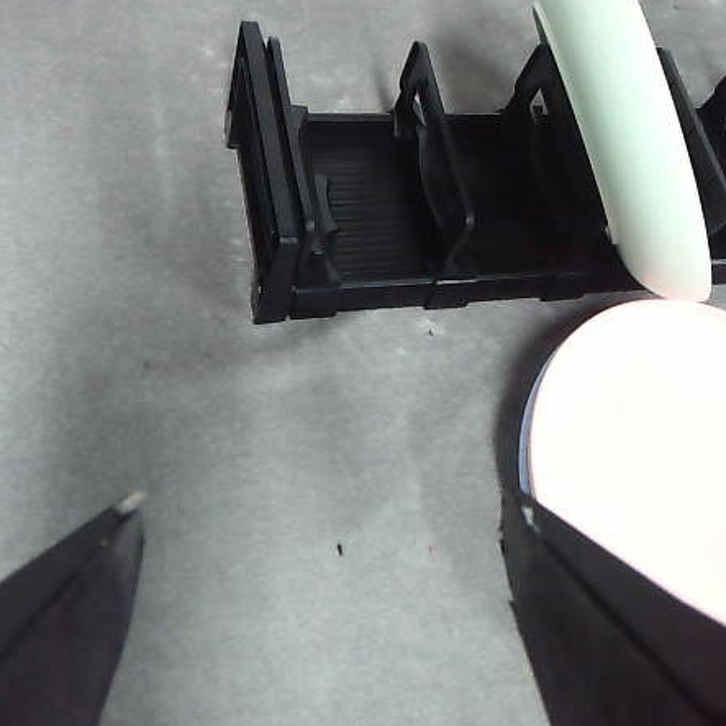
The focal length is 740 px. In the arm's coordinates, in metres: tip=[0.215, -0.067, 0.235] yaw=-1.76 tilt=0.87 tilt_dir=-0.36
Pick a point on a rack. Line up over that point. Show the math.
Rack: pixel (359, 204)
Where the gripper would land: (227, 653)
Error right in the image ~ 0.058 m
Error up in the image ~ 0.225 m
Image right, in the arm's axes = (cos(yaw), sin(yaw)) = (cos(-1.76), sin(-1.76)) = (-0.188, -0.982)
Image up, in the arm's axes = (-sin(yaw), cos(yaw)) = (0.982, -0.188)
Move = error right * image right + error up * image up = 0.058 * (-0.188, -0.982) + 0.225 * (0.982, -0.188) = (0.210, -0.099) m
New position = tip + move = (0.215, -0.067) + (0.210, -0.099) = (0.425, -0.166) m
Length of the move = sqrt(0.210**2 + (-0.099)**2) = 0.232 m
Lined up before moving (within 0.02 m)? 0.232 >= 0.02, so no
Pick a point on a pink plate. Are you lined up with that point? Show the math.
Pink plate: pixel (689, 449)
Where the gripper would land: (227, 653)
Error right in the image ~ 0.235 m
Error up in the image ~ 0.102 m
Image right, in the arm's axes = (cos(yaw), sin(yaw)) = (cos(-1.76), sin(-1.76)) = (-0.188, -0.982)
Image up, in the arm's axes = (-sin(yaw), cos(yaw)) = (0.982, -0.188)
Move = error right * image right + error up * image up = 0.235 * (-0.188, -0.982) + 0.102 * (0.982, -0.188) = (0.056, -0.250) m
New position = tip + move = (0.215, -0.067) + (0.056, -0.250) = (0.271, -0.317) m
Length of the move = sqrt(0.056**2 + (-0.250)**2) = 0.256 m
Lined up (within 0.02 m)? 0.256 >= 0.02, so no
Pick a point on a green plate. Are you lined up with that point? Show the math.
Green plate: pixel (615, 107)
Where the gripper would land: (227, 653)
Error right in the image ~ 0.125 m
Error up in the image ~ 0.180 m
Image right, in the arm's axes = (cos(yaw), sin(yaw)) = (cos(-1.76), sin(-1.76)) = (-0.188, -0.982)
Image up, in the arm's axes = (-sin(yaw), cos(yaw)) = (0.982, -0.188)
Move = error right * image right + error up * image up = 0.125 * (-0.188, -0.982) + 0.180 * (0.982, -0.188) = (0.153, -0.157) m
New position = tip + move = (0.215, -0.067) + (0.153, -0.157) = (0.368, -0.224) m
Length of the move = sqrt(0.153**2 + (-0.157)**2) = 0.219 m
Lined up (within 0.02 m)? 0.219 >= 0.02, so no
